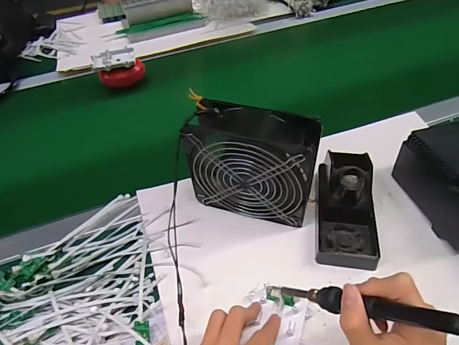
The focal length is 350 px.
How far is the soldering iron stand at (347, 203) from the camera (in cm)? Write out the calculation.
Opposite edges: (350, 152), (349, 268)
Physical size ≈ 14.4 cm
Size in the image = √((350 - 349)² + (268 - 152)²) = 116 px
Distance = focal length · physical size / size in the image = 350 · 14.4 / 116 = 43.4 cm
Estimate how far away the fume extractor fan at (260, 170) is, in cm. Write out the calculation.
Opposite edges: (181, 143), (313, 175)
Physical size ≈ 17.1 cm
Size in the image = √((313 - 181)² + (175 - 143)²) = 136 px
Distance = focal length · physical size / size in the image = 350 · 17.1 / 136 = 44.0 cm
